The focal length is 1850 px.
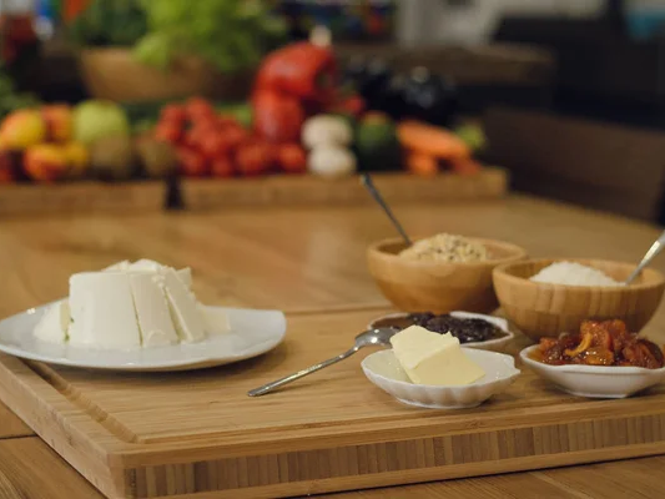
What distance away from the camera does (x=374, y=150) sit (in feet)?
13.6

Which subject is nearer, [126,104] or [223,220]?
[223,220]

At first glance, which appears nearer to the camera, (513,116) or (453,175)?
(453,175)

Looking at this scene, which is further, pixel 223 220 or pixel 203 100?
pixel 203 100

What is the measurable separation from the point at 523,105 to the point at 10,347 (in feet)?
16.9

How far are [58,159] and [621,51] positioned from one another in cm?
644

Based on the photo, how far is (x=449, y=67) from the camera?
678 cm

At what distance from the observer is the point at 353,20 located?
12.3 m

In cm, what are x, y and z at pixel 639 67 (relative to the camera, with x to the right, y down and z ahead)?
(158, -93, 950)

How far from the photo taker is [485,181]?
418 centimetres

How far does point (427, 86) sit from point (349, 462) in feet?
10.4

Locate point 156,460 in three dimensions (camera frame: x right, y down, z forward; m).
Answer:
(-0.13, 0.16, 1.42)

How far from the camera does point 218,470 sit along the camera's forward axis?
1.44 metres

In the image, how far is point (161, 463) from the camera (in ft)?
4.65

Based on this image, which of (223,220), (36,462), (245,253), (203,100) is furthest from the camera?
(203,100)

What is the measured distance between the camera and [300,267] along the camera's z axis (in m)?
2.86

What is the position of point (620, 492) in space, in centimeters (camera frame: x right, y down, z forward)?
(23, 19, 147)

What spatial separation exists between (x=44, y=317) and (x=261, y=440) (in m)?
0.47

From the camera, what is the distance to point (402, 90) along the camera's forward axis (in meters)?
4.63

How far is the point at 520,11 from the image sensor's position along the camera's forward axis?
40.8 ft

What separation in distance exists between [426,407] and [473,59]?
5.28m

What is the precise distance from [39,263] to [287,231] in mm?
670

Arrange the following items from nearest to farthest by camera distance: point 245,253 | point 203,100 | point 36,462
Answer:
point 36,462
point 245,253
point 203,100
